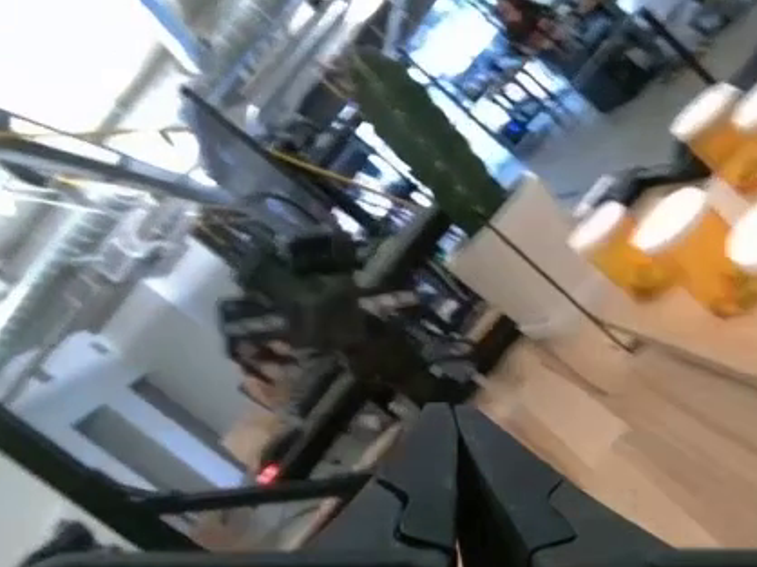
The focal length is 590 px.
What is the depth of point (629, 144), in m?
3.576
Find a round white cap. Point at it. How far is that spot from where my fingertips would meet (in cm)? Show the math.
Where the fingertips would meet: at (457, 426), depth ≈ 10.9 cm
Round white cap: at (678, 212), depth ≈ 32.3 cm
Ahead = object depth − fingertip depth = 32.3 − 10.9 = 21.4 cm
Right of the fingertips ≈ 14.2 cm
Down from the fingertips ≈ -8.1 cm
Total distance = √(ahead² + right² + down²) = √(21.4² + 14.2² + (-8.1)²) = 26.9 cm
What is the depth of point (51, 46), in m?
2.901
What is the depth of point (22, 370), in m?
4.120
